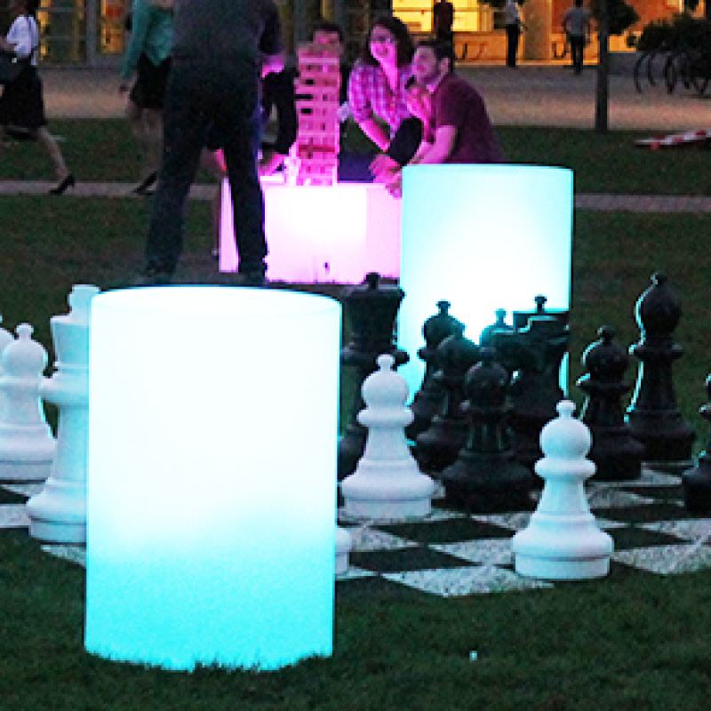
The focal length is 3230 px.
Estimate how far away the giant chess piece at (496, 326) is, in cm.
1031.7
